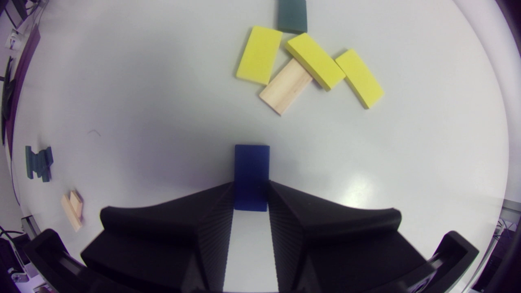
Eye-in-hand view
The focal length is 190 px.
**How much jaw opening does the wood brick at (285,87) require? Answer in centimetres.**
Maybe 1.9 cm.

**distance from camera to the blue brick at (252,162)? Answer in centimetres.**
Roughly 12.4 cm from the viewpoint.

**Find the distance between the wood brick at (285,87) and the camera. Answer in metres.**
0.113 m from the camera.

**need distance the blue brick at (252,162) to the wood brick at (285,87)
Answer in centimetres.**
Around 5.4 cm, point to point.

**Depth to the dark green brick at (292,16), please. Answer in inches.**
4.4 in or so.

